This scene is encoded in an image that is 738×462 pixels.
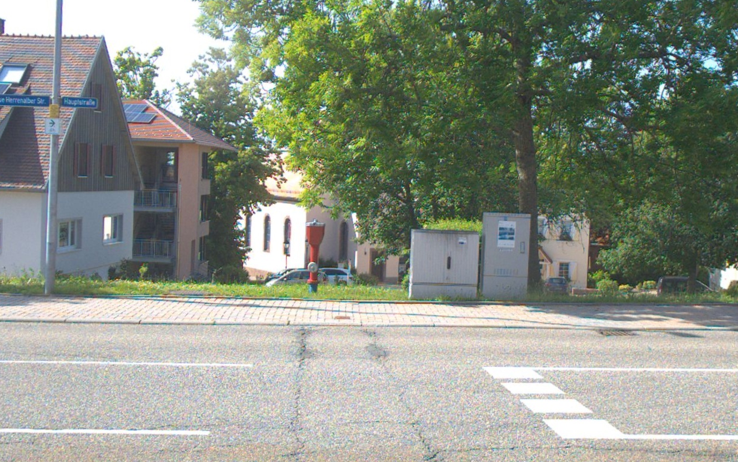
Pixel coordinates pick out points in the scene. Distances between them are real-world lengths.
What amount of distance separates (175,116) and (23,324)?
6216 centimetres

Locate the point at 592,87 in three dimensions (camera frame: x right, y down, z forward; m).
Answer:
(3.63, -2.23, 15.66)

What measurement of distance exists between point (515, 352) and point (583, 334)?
1998 millimetres

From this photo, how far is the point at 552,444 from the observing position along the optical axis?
668cm

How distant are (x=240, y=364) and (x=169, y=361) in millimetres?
775

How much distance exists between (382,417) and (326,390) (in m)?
1.16

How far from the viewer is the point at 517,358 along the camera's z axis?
10.7 metres

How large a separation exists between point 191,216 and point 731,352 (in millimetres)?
57739

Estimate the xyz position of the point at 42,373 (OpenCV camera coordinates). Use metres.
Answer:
(-3.06, 1.27, 9.11)

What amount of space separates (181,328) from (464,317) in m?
4.06

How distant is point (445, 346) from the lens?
37.2ft

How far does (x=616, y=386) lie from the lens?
8975 mm

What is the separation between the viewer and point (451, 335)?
12.4 meters

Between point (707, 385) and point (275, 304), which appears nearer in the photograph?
point (707, 385)

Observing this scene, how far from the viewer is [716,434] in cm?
715

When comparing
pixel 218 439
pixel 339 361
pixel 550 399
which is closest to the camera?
pixel 218 439

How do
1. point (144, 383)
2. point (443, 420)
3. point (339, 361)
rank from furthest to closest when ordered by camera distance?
point (339, 361) > point (144, 383) > point (443, 420)

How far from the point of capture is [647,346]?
1172cm

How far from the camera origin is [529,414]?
7686 mm

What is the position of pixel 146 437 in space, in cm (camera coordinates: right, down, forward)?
(-153, 135, 668)

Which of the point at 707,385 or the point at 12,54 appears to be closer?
the point at 707,385

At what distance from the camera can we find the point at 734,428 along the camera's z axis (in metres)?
7.34

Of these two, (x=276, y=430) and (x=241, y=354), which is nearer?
(x=276, y=430)
